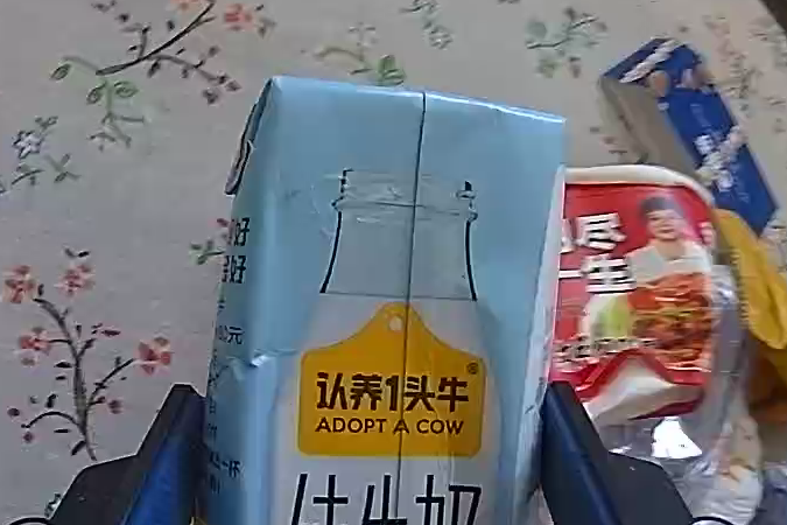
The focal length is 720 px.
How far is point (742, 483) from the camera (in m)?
0.254
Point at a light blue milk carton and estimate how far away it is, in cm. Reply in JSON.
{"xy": [391, 244], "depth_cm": 10.1}
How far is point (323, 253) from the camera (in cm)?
10.0
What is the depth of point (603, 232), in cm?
23.3
